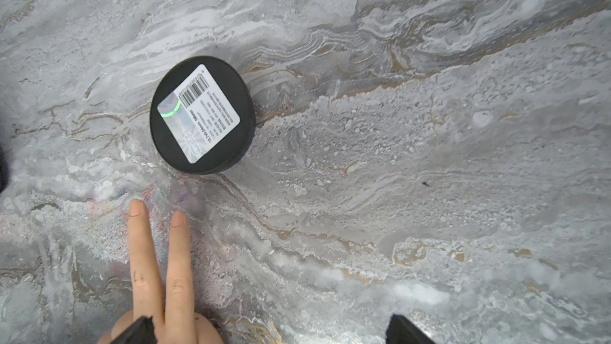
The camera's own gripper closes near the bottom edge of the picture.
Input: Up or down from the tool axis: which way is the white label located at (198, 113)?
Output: The gripper should go up.
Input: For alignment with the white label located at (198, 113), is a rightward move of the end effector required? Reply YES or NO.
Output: NO
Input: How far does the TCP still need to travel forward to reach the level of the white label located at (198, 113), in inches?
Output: 5.0 inches more.
